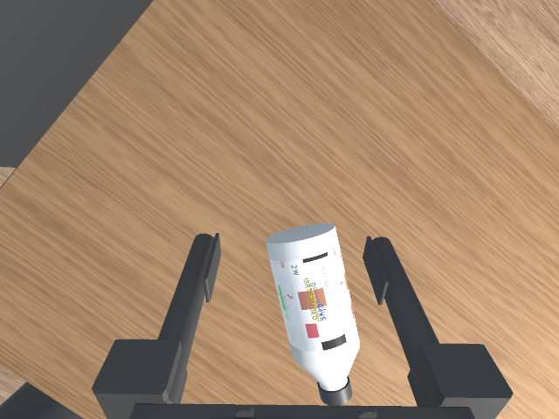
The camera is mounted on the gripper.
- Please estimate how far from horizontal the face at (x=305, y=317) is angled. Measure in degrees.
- 27°
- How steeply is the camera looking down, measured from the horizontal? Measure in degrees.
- 83°
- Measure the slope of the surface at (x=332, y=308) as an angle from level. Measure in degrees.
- 17°
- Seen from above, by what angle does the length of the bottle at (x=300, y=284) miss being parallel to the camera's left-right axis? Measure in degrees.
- 77°
